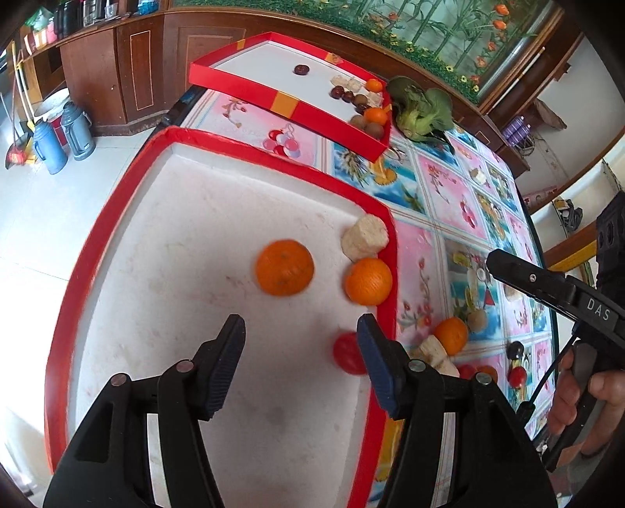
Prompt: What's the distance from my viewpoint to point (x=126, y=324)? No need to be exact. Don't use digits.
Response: Twelve centimetres.

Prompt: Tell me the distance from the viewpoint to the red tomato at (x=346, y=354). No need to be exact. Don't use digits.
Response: Fourteen centimetres.

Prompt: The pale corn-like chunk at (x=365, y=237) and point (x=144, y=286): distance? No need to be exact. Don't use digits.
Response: Fifteen centimetres.

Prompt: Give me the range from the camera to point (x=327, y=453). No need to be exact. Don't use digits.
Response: Thirteen centimetres.

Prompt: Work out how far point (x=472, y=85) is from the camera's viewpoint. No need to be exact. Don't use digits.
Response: Eighty-five centimetres.

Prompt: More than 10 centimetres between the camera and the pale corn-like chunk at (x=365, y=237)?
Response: Yep.

